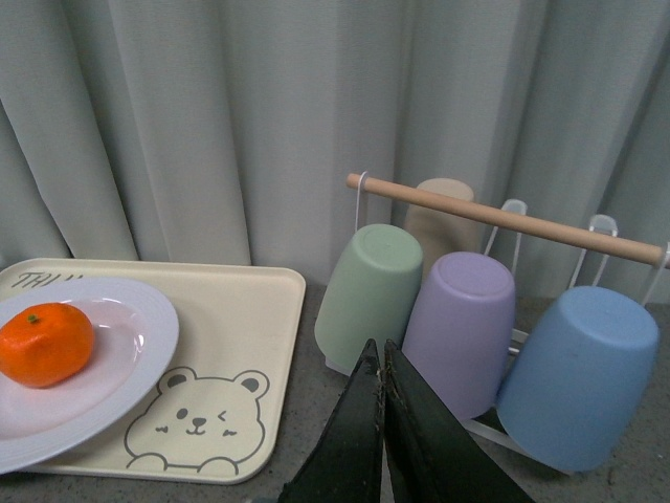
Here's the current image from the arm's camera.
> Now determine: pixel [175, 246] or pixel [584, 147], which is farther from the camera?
Pixel [175, 246] lies farther out.
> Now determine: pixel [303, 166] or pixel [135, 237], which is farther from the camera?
Pixel [135, 237] lies farther out.
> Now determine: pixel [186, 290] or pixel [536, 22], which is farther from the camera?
Pixel [186, 290] lies farther out.
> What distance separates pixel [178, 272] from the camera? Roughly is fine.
The camera is 538 mm from pixel [178, 272].
